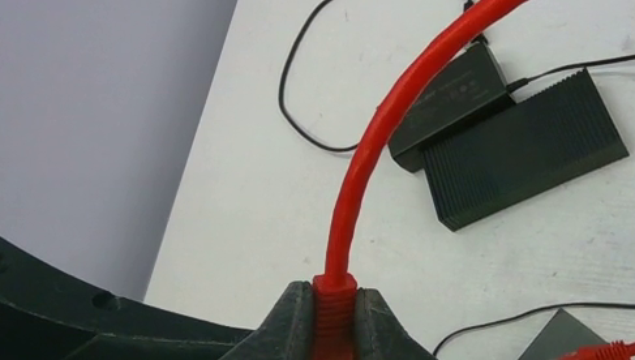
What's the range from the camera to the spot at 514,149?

0.416 meters

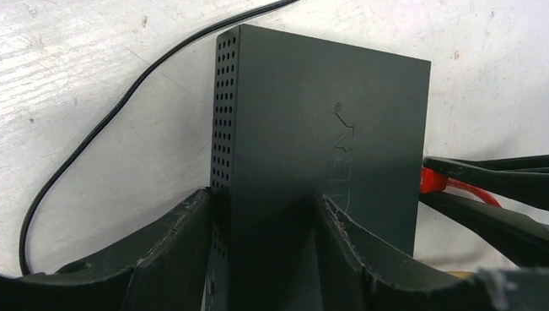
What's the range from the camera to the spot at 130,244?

0.090 meters

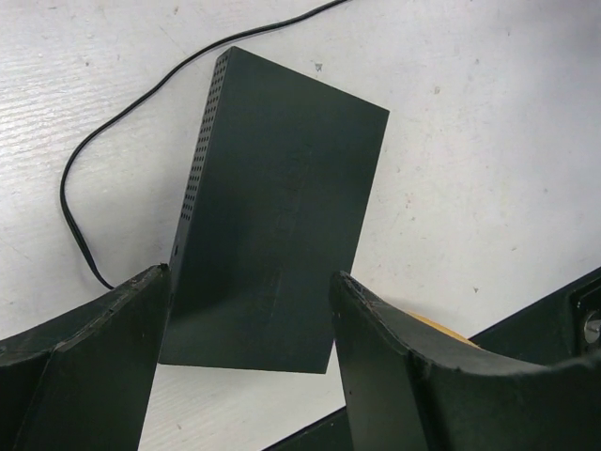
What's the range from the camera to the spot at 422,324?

0.096 meters

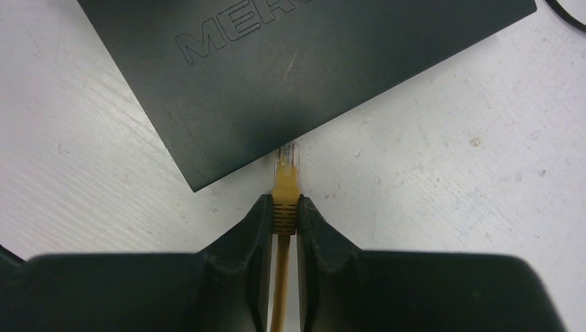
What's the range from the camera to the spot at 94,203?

0.145 meters

